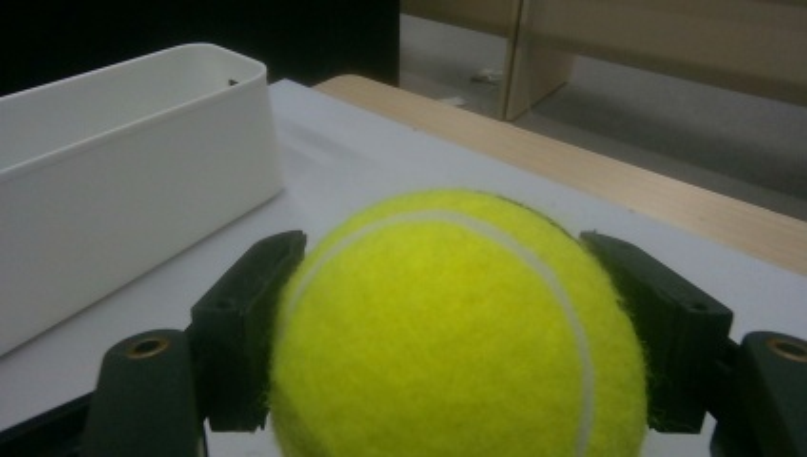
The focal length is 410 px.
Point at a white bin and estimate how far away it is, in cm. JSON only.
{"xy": [137, 149], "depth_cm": 22.2}
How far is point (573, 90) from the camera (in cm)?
201.1
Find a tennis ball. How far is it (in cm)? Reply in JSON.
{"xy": [457, 351], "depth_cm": 5.3}
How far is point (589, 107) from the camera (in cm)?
188.1
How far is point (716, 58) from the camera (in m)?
1.216
